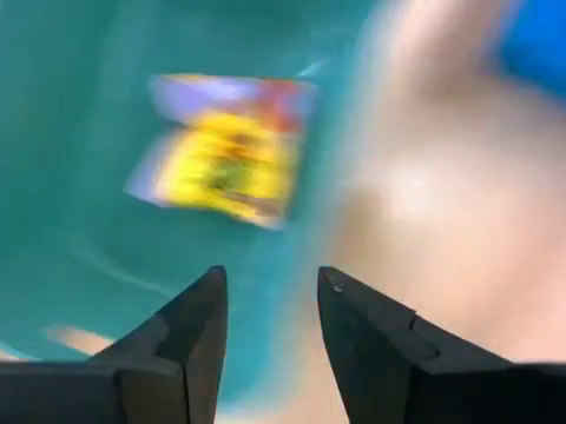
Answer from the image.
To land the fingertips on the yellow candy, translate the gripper 1 in left, 1 in up and 4 in forward.
